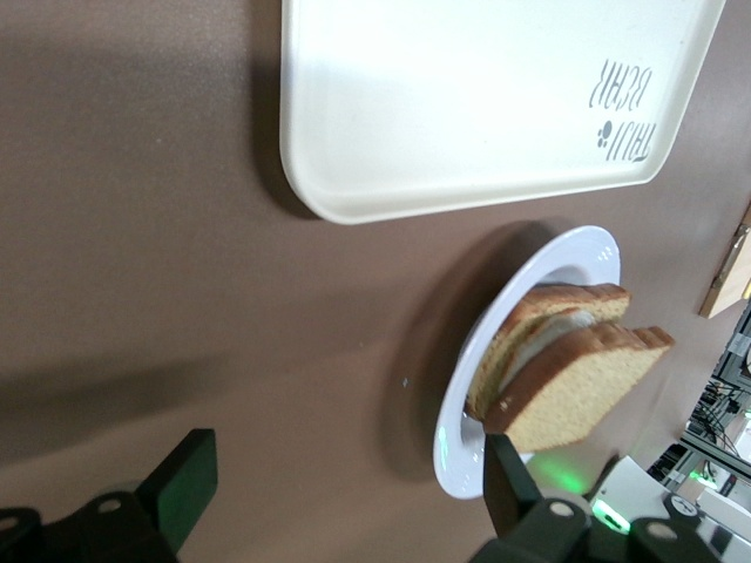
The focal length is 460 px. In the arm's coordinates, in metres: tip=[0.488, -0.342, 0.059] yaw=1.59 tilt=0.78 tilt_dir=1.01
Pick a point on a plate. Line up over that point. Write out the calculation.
Plate: at (457, 450)
Where the gripper would land: (266, 373)
Error right in the image ≈ 0.111 m
Error up in the image ≈ -0.108 m
Image right, in the arm's axes = (cos(yaw), sin(yaw)) = (cos(1.59), sin(1.59)) = (-0.019, 1.000)
Image up, in the arm's axes = (-sin(yaw), cos(yaw)) = (-1.000, -0.019)
Move = error right · image right + error up · image up = 0.111 · (-0.019, 1.000) + (-0.108) · (-1.000, -0.019) = (0.106, 0.113) m
New position = tip + move = (0.488, -0.342) + (0.106, 0.113) = (0.594, -0.229) m
Length of the move = √(0.106² + 0.113²) = 0.155 m
Already lined up (within 0.02 m)? 0.155 ≥ 0.02, so no
